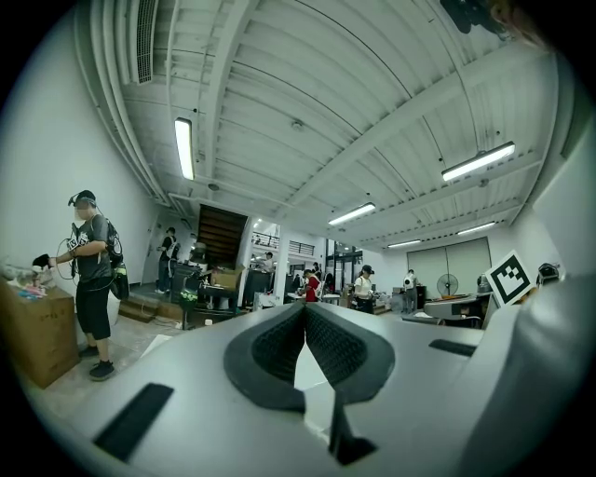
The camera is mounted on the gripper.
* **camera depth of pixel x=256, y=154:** 1.86 m
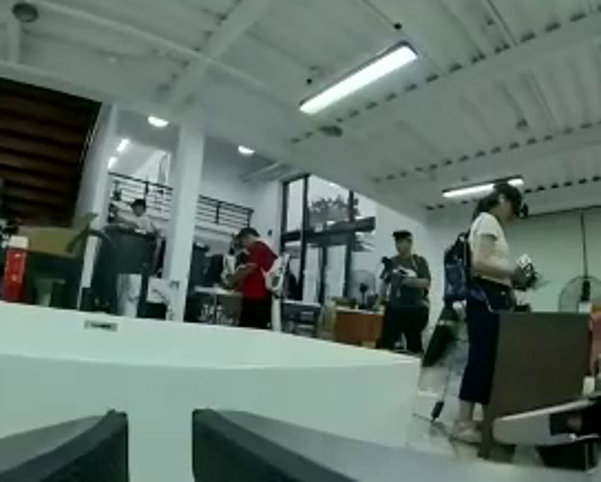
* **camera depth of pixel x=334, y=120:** 4.04 m
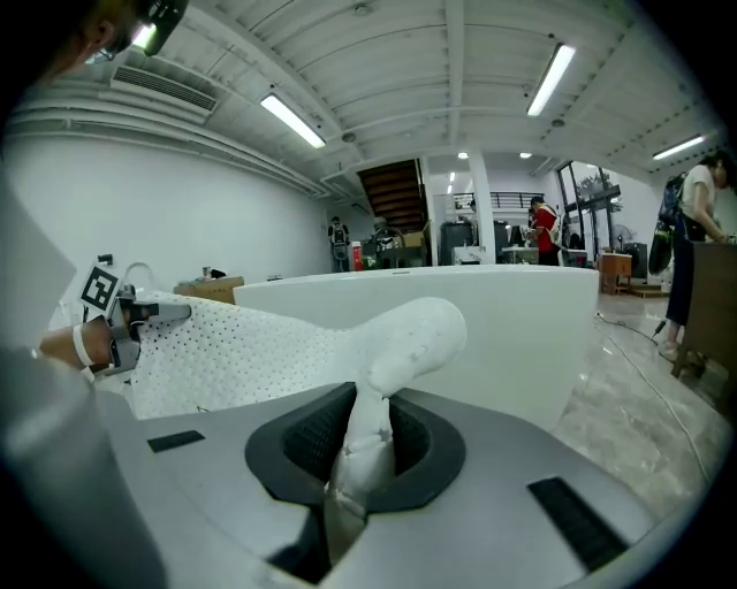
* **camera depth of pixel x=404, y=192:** 3.65 m
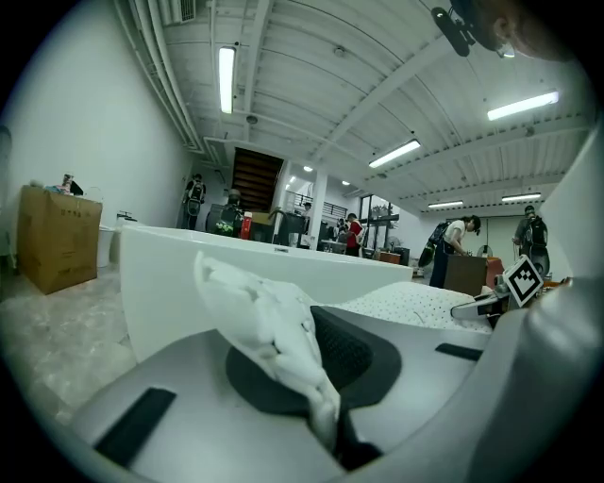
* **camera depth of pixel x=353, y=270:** 0.56 m
